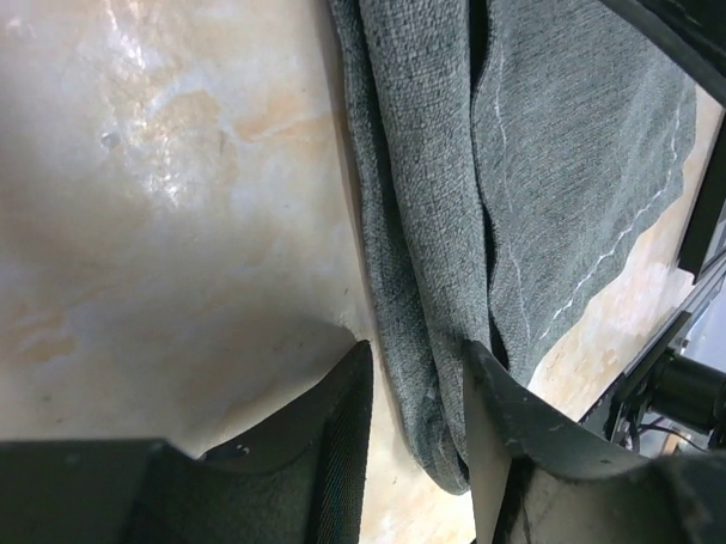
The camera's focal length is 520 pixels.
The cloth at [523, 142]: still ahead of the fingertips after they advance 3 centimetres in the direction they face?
yes
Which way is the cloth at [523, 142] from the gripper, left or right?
right
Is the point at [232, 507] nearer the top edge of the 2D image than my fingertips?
no
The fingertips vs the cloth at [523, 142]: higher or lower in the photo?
lower
